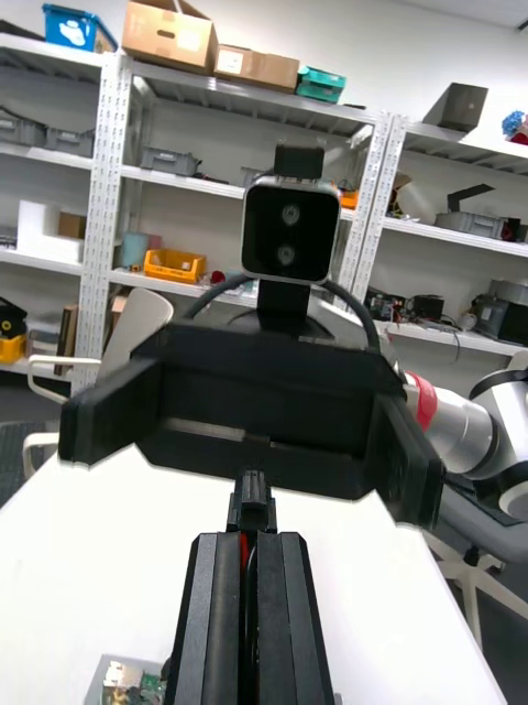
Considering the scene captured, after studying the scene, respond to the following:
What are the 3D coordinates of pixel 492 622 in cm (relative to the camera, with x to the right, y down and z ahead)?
(87.9, 103.3, 161.8)

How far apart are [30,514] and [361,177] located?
242.0 cm

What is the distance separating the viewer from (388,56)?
104.90 inches

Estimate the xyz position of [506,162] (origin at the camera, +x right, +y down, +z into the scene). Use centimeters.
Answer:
(155.7, -119.2, 270.2)

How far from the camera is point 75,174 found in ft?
9.12

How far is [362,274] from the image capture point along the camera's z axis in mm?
2585

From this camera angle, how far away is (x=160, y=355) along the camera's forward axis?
0.611 feet

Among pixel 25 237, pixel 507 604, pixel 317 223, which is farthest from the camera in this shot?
pixel 25 237

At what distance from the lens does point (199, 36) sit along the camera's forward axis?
2111 mm

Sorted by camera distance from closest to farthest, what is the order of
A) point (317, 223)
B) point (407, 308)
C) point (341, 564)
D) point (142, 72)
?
point (317, 223)
point (341, 564)
point (142, 72)
point (407, 308)

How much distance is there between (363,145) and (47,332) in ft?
7.31

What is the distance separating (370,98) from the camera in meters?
2.72

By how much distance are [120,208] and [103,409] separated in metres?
2.68

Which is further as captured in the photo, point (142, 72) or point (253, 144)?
point (253, 144)

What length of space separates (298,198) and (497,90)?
3.35 meters

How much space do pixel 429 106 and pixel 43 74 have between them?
2.45 metres

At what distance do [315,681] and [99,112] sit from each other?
2.72 metres

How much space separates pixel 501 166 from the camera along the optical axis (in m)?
2.81

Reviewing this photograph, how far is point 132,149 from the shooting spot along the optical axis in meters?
2.56

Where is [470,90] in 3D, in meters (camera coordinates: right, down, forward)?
(1.131, -1.402, 2.300)

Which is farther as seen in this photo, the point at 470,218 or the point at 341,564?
the point at 470,218

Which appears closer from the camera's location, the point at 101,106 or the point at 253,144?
the point at 101,106

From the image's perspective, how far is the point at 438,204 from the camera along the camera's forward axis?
2.94 meters
